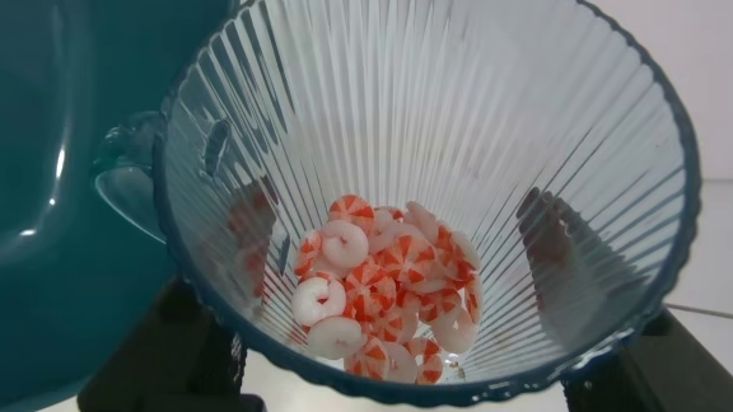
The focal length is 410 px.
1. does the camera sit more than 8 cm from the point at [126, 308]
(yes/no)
yes
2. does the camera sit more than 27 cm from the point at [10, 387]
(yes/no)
no
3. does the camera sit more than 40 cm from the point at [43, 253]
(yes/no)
no
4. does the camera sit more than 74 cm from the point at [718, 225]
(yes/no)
no
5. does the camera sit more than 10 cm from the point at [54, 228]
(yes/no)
yes
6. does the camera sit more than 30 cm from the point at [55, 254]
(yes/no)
no
